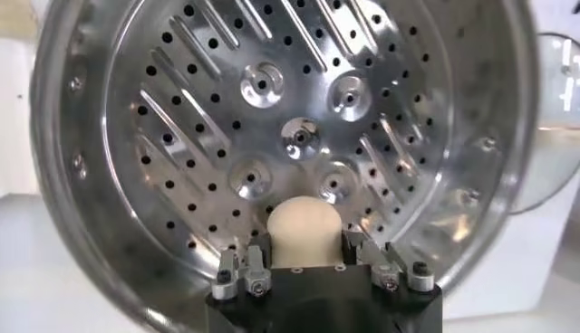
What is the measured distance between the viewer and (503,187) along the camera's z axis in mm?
221

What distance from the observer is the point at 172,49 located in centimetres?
20.1

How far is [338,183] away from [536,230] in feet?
1.630

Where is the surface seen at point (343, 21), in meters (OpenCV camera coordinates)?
(0.039, -0.114, 0.223)

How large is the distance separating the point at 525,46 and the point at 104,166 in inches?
11.27

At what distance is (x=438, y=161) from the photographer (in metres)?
0.276

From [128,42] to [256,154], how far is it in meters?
0.113

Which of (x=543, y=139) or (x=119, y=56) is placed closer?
(x=119, y=56)

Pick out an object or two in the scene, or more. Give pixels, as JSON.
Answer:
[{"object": "baozi", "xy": [305, 231]}]

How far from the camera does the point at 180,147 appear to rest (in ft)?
0.730

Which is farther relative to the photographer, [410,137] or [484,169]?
[410,137]

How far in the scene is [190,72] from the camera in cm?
20.9

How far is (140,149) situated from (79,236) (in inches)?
3.00

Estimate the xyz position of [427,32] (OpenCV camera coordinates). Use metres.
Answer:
(0.110, -0.114, 0.242)

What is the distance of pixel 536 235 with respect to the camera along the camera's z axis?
541 mm

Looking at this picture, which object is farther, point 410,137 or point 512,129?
point 410,137

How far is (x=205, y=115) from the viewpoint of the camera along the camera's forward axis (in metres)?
0.220

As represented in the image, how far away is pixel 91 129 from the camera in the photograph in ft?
0.619
